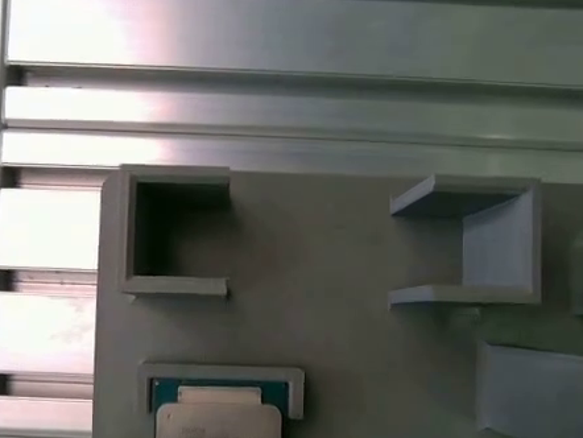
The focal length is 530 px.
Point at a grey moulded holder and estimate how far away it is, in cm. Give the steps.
Position in the image: (499, 209)
Opposite edges: (464, 177), (464, 304)
Apparent span = 304 - 177 = 127 px
Physical span ≈ 3.8 cm
Depth = focal length · physical span / apparent span = 530 · 3.8 / 127 = 15.9 cm
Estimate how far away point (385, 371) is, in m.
0.19
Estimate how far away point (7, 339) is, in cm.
20.1
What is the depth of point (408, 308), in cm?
19.3
